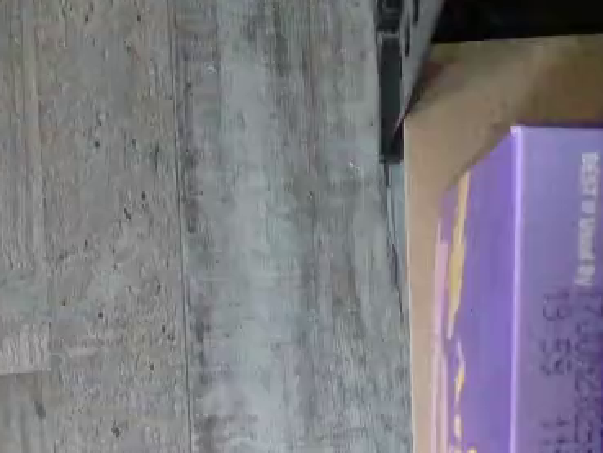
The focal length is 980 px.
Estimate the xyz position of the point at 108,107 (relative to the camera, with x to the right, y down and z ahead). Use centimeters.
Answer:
(-8.0, -4.9, 41.5)

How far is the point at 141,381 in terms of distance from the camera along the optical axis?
408 mm

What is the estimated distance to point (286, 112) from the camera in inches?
16.26

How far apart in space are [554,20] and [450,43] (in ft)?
0.131

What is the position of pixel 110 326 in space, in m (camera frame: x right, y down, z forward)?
(-0.080, 0.041, 0.410)

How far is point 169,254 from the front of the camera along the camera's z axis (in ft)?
1.348

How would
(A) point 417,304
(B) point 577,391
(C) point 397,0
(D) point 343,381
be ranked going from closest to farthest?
(B) point 577,391 → (A) point 417,304 → (C) point 397,0 → (D) point 343,381

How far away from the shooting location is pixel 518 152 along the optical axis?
0.137 meters

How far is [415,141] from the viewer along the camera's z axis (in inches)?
13.26

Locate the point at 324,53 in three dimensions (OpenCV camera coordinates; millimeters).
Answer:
(10, -72, 414)

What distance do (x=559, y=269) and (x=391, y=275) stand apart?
0.274 meters

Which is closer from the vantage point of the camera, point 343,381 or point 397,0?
point 397,0

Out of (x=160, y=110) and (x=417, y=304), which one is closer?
(x=417, y=304)

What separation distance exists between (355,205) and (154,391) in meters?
0.114

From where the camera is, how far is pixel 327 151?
41.2 cm

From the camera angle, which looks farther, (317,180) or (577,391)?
(317,180)

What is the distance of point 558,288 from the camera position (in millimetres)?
135

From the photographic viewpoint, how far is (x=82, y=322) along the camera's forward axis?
0.410 m

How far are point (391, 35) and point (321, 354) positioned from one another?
13.4 cm

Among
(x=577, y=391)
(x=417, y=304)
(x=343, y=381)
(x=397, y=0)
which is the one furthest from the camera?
(x=343, y=381)

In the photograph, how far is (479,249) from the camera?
0.565 feet

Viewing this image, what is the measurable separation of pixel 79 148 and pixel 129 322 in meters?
0.075

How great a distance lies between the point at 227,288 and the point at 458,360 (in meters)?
0.223
